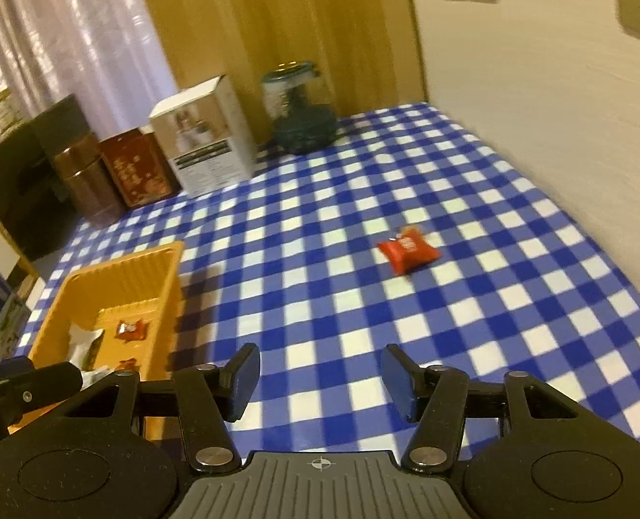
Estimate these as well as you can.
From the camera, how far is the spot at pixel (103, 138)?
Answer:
Roughly 144.7 cm
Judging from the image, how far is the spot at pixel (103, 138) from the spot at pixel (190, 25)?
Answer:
Roughly 117.7 cm
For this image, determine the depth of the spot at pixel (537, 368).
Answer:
Roughly 26.5 cm
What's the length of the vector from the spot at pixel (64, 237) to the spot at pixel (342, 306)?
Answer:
Roughly 94.2 cm
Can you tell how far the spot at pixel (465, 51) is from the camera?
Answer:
Roughly 50.7 cm
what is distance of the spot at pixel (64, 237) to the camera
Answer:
Roughly 89.0 cm
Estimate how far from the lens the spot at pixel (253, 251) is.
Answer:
Roughly 49.4 cm
